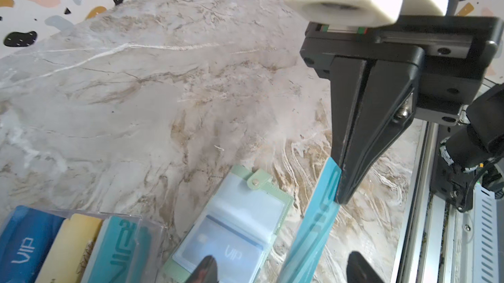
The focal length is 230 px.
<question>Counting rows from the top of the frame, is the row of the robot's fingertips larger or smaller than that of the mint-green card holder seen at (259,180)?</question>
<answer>The row number is larger for the robot's fingertips.</answer>
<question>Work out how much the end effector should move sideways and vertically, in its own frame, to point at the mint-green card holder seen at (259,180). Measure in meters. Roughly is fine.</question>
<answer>Go 0.03 meters left and 0.11 meters down.</answer>
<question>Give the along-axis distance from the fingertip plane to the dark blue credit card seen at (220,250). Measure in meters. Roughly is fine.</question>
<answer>0.14 meters from the fingertips.</answer>
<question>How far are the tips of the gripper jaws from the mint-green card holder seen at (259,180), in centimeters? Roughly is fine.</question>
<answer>That's about 24 centimeters.</answer>
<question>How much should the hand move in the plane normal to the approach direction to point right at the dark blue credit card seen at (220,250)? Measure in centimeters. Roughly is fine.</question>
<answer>Move the gripper 7 centimeters left and 16 centimeters down.</answer>
